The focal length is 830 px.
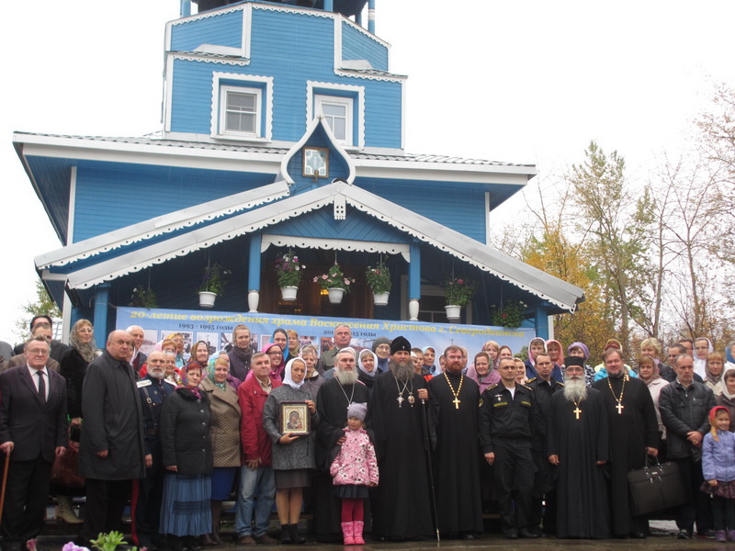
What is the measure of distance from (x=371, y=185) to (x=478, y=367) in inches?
380

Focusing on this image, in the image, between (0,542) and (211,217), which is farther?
(211,217)

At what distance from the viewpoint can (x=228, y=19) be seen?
21328 millimetres

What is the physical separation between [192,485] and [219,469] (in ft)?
1.45

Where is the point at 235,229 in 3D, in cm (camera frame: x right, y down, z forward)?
(-215, -76, 1348)

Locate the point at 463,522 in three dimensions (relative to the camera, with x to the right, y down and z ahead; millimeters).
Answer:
(1052, 2714, 9078)

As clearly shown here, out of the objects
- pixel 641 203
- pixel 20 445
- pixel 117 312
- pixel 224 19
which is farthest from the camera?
pixel 641 203

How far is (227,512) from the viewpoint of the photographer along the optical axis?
988cm

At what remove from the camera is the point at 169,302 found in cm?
1548

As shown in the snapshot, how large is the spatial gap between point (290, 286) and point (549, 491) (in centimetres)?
631

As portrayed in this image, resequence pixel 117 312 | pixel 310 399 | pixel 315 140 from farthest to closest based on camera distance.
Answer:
pixel 315 140 → pixel 117 312 → pixel 310 399

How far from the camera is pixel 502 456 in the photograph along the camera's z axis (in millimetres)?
9367

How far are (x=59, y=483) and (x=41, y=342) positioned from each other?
5.79 feet

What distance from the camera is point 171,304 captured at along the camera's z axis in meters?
15.5

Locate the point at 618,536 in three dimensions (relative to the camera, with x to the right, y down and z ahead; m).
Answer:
(2.83, 2.95, 9.34)

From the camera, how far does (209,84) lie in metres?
20.4

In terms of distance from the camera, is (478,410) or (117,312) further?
(117,312)

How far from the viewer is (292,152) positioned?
53.5ft

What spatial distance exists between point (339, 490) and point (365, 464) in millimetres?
374

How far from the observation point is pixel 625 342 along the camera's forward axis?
3112 cm

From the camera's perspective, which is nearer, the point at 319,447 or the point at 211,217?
the point at 319,447

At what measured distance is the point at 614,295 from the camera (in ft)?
107

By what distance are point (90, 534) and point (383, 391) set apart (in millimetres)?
3325
